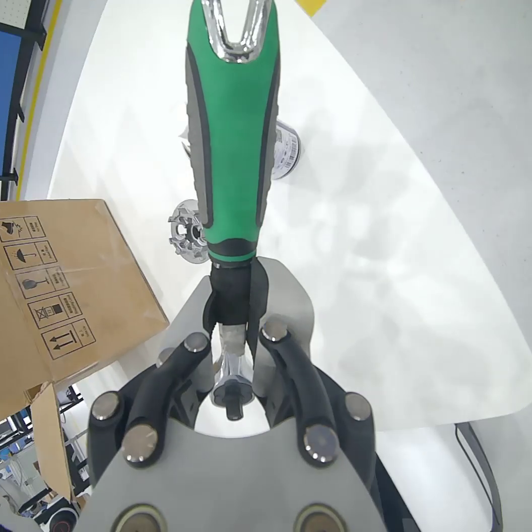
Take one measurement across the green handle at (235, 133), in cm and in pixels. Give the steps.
Actual span ≈ 2.8 cm
Edges: (189, 133), (275, 133)
Apparent span = 275 - 189 = 86 px
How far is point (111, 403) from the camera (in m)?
0.07
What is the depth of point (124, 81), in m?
0.30
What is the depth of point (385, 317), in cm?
20.3
